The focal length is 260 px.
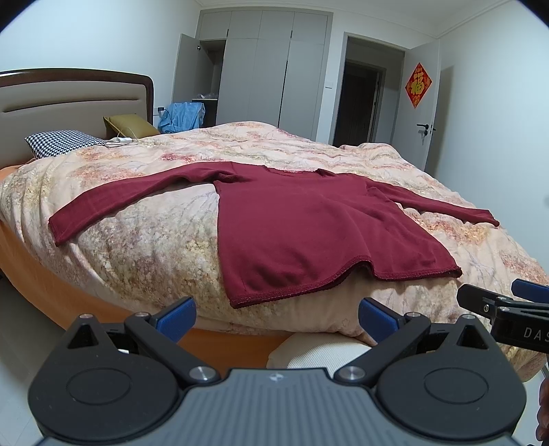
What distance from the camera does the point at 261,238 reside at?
34.1 centimetres

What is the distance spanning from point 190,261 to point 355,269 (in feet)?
0.708

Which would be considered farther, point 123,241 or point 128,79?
point 128,79

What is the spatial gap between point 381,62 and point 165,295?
4516 millimetres

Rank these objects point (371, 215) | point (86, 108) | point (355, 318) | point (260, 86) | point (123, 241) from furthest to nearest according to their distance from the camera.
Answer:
point (260, 86) > point (86, 108) > point (371, 215) > point (123, 241) > point (355, 318)

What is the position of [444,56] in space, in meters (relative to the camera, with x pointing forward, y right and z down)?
(1.917, 1.985, -2.140)

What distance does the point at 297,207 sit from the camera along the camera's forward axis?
42.6 cm

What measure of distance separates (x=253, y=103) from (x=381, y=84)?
2401mm

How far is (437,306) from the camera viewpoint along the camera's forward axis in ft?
0.951

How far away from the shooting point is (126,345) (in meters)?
0.084

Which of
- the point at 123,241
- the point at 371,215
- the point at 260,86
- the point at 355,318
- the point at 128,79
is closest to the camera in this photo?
the point at 355,318

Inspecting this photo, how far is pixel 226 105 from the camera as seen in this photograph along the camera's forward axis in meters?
2.866

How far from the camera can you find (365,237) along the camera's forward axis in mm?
351

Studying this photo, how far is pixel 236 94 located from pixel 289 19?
1.241m

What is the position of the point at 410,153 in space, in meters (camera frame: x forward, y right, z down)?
(2.381, 1.449, -0.908)

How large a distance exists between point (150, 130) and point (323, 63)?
2.183 meters

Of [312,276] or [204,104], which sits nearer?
[312,276]

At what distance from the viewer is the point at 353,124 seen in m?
4.118

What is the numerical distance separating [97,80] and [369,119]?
419.3 centimetres

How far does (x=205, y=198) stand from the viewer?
0.436 meters

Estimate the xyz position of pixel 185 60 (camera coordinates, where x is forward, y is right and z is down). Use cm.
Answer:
(247.0, -115.7, -222.2)

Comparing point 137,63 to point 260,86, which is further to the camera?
point 260,86

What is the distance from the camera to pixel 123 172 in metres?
0.524
